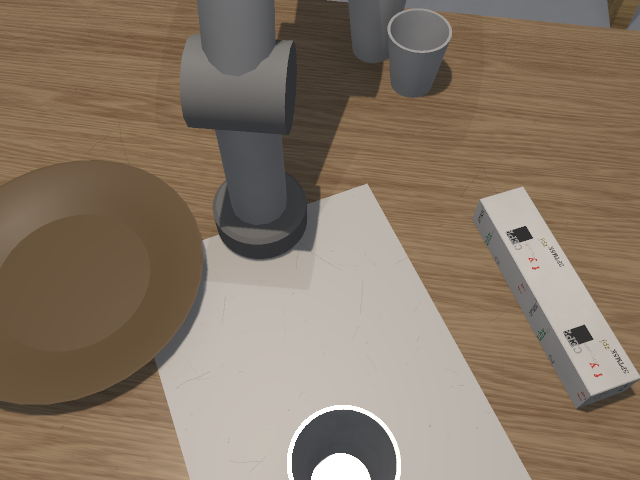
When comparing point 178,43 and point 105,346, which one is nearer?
point 105,346

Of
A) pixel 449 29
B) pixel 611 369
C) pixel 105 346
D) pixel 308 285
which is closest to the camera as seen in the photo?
pixel 611 369

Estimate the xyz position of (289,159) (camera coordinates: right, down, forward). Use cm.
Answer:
(-3.2, -8.5, 67.1)

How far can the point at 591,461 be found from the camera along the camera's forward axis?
51.3 centimetres

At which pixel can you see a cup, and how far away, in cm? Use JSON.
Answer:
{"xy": [419, 36], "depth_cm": 70.2}

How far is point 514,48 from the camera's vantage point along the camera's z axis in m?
0.754

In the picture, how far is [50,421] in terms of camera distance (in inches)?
20.91

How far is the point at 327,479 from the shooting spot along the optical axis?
19.79 inches

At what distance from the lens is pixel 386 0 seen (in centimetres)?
65.6

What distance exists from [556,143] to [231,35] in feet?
1.337

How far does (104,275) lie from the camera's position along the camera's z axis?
0.596m

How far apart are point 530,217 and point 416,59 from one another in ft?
0.660

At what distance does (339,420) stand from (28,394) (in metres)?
0.259

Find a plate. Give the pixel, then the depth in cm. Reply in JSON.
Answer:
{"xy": [90, 277], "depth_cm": 59.5}

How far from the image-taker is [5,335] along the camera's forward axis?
0.565 meters

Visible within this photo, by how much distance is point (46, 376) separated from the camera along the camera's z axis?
0.537 m

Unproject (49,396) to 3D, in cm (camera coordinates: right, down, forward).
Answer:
(-22.0, 12.7, 52.0)

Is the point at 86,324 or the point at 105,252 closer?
the point at 86,324

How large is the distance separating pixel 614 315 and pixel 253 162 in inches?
13.87
